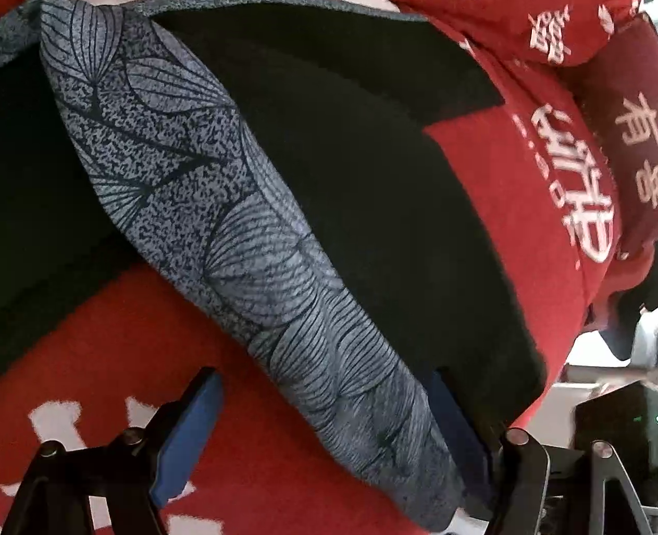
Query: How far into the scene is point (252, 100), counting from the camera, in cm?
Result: Point (252, 100) sits about 13.5 centimeters away.
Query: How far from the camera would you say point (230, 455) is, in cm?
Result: I'd estimate 11.7 centimeters.
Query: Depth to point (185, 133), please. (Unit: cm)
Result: Roughly 10.2 centimeters from the viewpoint.
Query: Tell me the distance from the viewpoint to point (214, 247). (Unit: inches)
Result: About 4.3 inches from the camera.
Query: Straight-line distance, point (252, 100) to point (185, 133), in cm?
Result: Close to 4.7 centimeters.
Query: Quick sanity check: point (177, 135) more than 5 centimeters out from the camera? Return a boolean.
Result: true
